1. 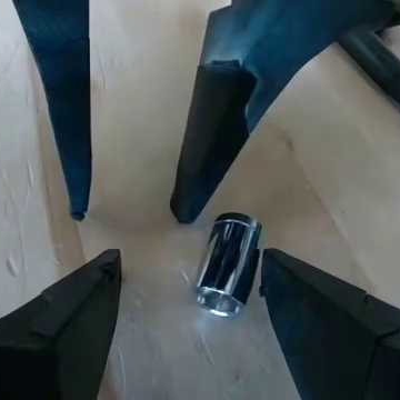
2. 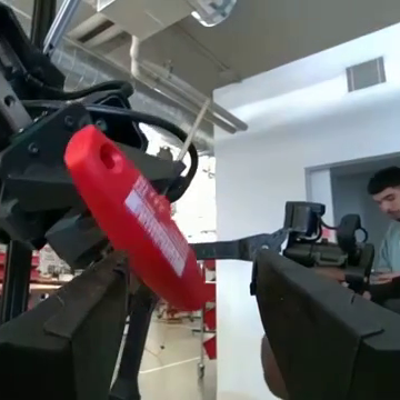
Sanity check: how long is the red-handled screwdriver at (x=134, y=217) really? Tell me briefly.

Looks like 74mm.

